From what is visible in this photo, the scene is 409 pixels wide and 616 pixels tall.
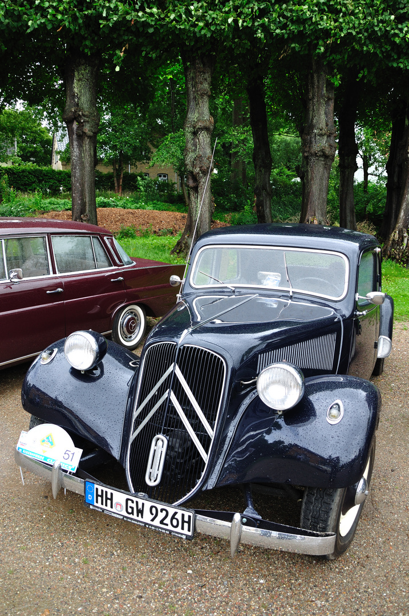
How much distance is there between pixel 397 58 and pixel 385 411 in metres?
9.18

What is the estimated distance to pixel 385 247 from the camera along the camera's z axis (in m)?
13.3

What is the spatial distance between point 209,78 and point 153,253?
455 cm

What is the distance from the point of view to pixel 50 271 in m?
5.40

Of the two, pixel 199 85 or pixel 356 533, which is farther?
pixel 199 85

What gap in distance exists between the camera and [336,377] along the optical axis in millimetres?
2865

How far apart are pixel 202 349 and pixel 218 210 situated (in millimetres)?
24303

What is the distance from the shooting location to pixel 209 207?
10031 millimetres

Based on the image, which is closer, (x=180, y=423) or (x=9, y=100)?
(x=180, y=423)

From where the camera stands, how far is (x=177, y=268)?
7.06 m

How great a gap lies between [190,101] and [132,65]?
3.15 m

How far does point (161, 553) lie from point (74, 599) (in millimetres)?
555

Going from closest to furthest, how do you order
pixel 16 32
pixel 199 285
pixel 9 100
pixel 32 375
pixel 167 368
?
pixel 167 368 → pixel 32 375 → pixel 199 285 → pixel 16 32 → pixel 9 100

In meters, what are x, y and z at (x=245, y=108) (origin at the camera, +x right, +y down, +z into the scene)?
(2.41, -11.84, 27.30)

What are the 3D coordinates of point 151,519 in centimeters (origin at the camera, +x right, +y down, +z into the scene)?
(-29, 115, 251)

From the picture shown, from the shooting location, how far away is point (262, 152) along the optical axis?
15.0 metres

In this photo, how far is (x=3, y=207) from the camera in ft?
62.2

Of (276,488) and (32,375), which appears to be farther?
(32,375)

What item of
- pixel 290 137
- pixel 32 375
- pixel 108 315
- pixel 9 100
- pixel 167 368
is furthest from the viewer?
pixel 290 137

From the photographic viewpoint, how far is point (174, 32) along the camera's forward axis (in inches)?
355

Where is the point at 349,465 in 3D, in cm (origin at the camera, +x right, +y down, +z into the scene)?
(76, 83, 243)

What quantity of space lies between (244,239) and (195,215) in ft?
21.4

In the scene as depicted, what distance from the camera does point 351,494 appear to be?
261 cm
